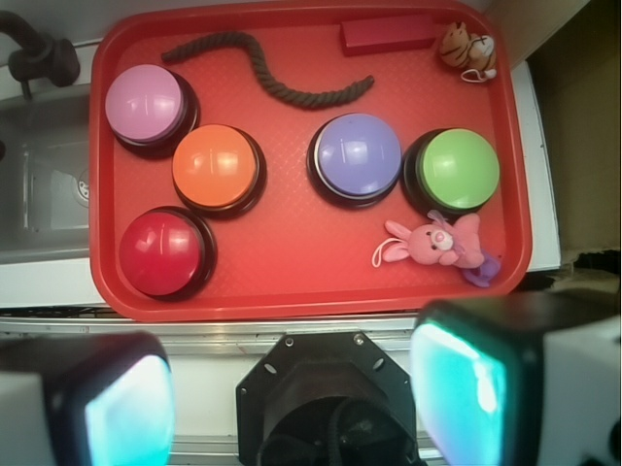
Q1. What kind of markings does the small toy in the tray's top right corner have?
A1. It has dark stripes on an orange-brown body.

Q2. Not the pixel distance, the real one: how far is the lavender-blue button at 360,153 from the red tray at 292,291? (in centimetres)
A2. approximately 13.5 cm

Q3. the depth at the lavender-blue button at 360,153? (in centimetres)
A3. approximately 27.2 cm

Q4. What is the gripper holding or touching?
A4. Nothing

Q5. the depth at the green button at 461,168? (in centimetres)
A5. approximately 26.8 cm

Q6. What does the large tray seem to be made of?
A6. Red plastic

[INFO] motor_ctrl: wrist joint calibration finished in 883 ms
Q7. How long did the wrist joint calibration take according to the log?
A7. The wrist joint calibration took 883 ms.

